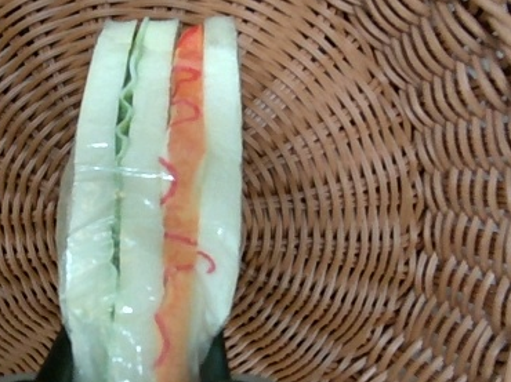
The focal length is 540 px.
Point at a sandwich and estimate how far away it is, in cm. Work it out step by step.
Position in the image: (149, 255)
Opposite edges: (59, 258), (238, 260)
Size in pixels = √((238 - 59)² + (260 - 258)²) = 179 px
Actual size ≈ 4.7 cm
Depth = focal length × actual size / size in pixels = 540 × 4.7 / 179 = 14.2 cm
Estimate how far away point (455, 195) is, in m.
0.20
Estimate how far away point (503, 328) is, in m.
0.19
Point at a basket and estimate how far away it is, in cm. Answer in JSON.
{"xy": [402, 116], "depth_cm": 20.8}
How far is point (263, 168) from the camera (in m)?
0.21
